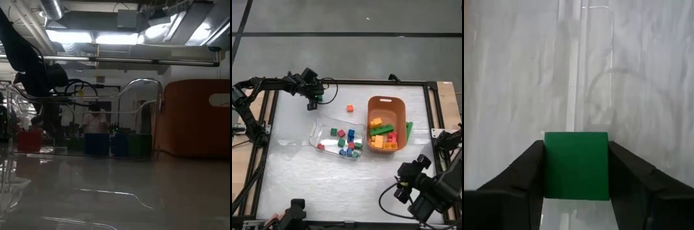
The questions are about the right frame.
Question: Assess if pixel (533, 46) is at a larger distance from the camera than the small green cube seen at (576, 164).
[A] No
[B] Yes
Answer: B

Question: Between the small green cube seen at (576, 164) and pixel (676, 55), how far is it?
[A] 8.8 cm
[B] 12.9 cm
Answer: A

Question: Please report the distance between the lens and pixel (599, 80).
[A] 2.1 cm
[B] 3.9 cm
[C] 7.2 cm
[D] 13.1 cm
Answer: D

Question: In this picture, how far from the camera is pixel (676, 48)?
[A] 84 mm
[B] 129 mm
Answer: B

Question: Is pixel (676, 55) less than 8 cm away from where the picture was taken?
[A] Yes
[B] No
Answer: B

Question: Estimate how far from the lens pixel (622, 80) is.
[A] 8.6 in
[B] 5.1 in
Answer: B

